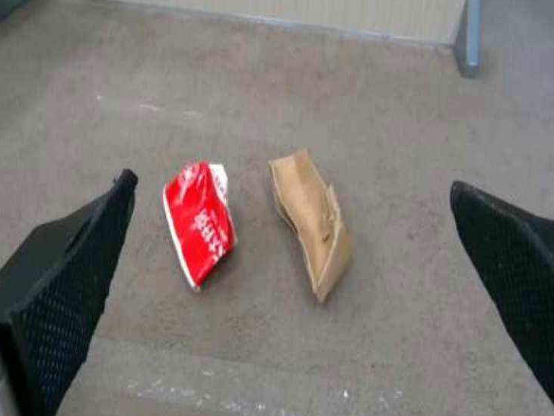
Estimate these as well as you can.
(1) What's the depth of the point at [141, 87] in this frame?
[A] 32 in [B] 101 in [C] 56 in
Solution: [A]
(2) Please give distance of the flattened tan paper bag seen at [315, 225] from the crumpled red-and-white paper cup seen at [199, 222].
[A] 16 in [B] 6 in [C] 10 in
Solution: [B]
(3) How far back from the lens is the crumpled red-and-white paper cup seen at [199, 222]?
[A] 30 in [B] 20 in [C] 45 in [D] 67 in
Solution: [B]
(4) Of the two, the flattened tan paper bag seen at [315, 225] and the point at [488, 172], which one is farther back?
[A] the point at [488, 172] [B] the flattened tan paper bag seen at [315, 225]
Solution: [A]
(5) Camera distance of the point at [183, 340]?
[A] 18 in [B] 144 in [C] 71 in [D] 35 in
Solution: [A]
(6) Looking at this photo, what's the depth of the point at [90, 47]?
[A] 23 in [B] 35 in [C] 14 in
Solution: [B]
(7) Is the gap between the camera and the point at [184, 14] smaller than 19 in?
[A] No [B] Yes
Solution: [A]
